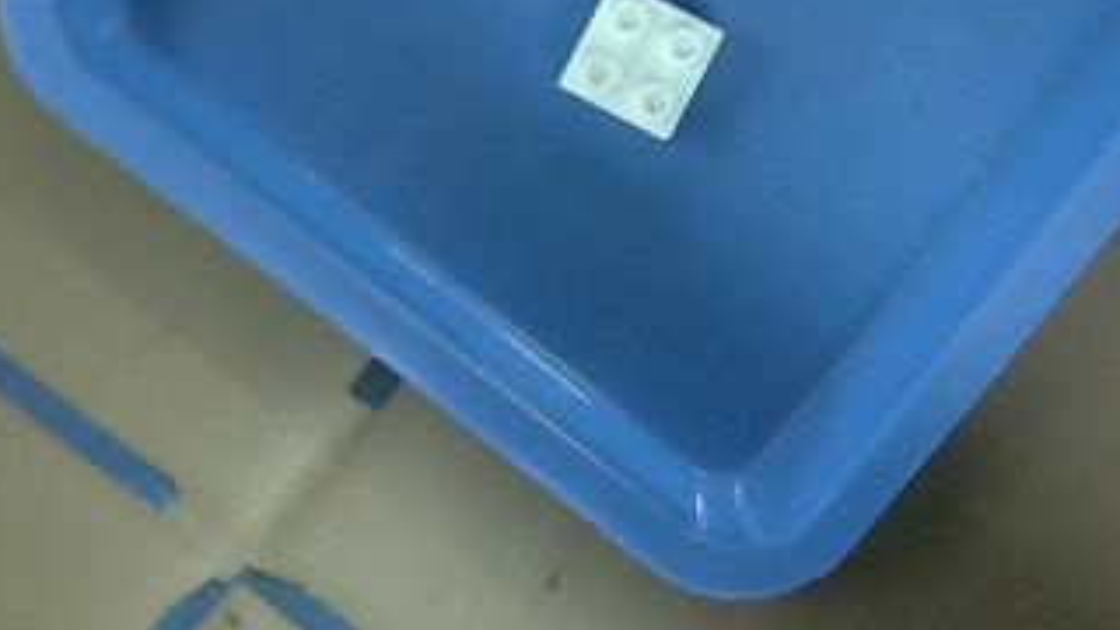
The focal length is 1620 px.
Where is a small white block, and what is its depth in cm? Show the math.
Pixel: (642, 57)
Endpoints: (611, 115), (670, 3)
Apparent size = √((670 - 611)² + (115 - 3)²) = 127 px
Actual size ≈ 3.2 cm
Depth = focal length × actual size / apparent size = 1620 × 3.2 / 127 = 40.8 cm
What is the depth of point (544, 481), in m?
0.41
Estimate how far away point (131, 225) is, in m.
0.44
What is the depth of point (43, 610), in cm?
45.1
